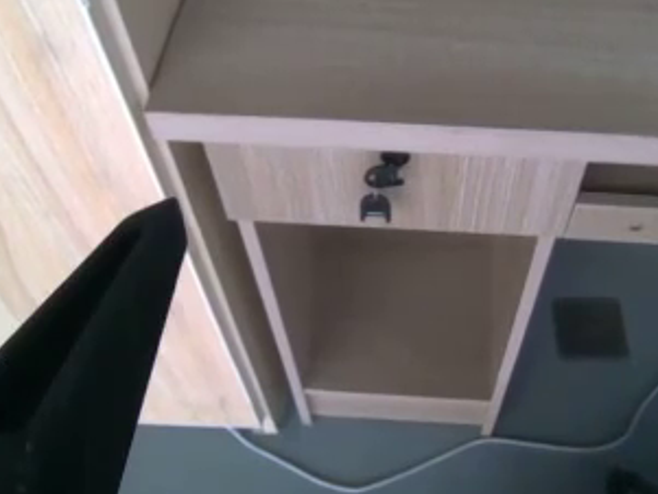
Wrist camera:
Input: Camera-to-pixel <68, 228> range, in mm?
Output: The scene depth at pixel <68, 228> is 616 mm.
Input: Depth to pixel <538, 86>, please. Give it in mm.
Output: Pixel <538, 86> has a depth from the camera of 477 mm.
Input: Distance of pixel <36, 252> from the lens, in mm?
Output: The distance from the camera to pixel <36, 252> is 656 mm.
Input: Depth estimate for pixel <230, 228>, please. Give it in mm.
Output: The scene depth at pixel <230, 228> is 670 mm.
